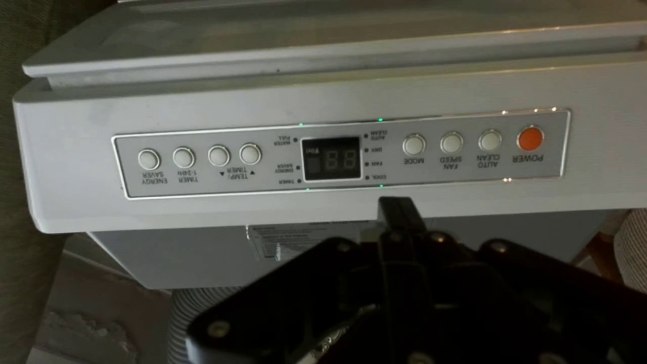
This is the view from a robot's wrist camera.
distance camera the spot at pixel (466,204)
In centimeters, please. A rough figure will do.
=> 27
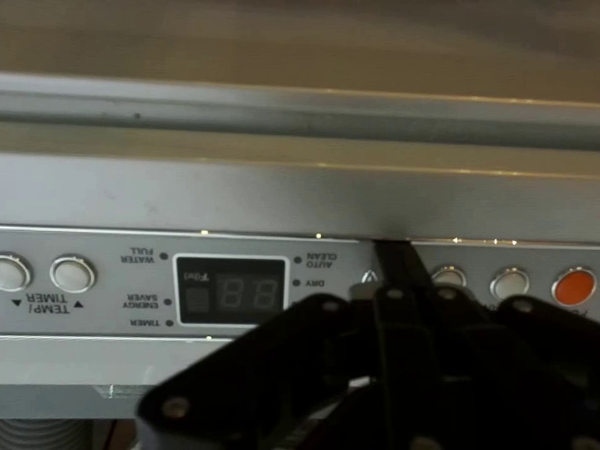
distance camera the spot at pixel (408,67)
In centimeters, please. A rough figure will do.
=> 17
